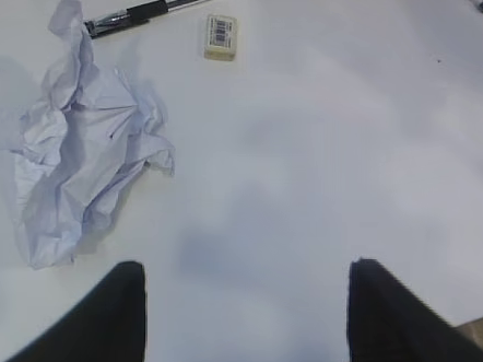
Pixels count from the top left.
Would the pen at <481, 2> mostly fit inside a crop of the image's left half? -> no
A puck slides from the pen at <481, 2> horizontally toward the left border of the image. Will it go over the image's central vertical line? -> yes
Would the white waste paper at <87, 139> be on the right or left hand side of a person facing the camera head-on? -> right
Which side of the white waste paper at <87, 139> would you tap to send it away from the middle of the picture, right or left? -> right
